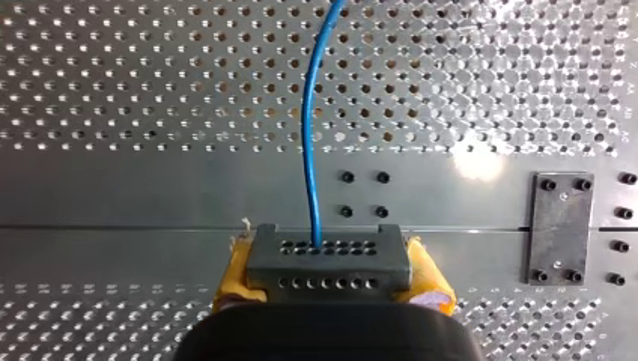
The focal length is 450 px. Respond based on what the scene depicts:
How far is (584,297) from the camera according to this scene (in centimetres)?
40.8

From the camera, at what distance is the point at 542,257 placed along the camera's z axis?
39.7cm

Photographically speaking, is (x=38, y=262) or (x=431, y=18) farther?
(x=38, y=262)

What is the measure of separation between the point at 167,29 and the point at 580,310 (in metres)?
0.432

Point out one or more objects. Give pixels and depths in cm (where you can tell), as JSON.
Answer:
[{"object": "connector", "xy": [328, 260]}, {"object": "blue cable", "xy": [307, 151]}, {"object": "perforated counter", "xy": [113, 91], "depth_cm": 37.5}, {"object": "dark plate", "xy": [562, 226], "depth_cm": 39.2}]

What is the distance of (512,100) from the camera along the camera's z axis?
1.254 feet

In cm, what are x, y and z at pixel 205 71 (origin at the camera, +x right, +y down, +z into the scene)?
(-9.5, -10.0, 37.5)

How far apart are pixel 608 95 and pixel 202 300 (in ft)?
1.280

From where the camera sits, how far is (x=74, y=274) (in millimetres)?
399

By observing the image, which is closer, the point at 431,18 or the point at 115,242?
the point at 431,18

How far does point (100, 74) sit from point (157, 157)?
0.080m

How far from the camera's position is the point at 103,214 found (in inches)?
15.39

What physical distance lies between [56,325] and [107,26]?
10.43 inches

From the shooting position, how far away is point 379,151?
38.6 centimetres

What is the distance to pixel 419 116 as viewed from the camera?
1.254ft

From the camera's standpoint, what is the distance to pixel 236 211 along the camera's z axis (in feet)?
1.287

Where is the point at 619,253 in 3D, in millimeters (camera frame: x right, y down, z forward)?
(264, 53, 402)

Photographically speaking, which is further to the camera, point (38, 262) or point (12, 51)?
point (38, 262)
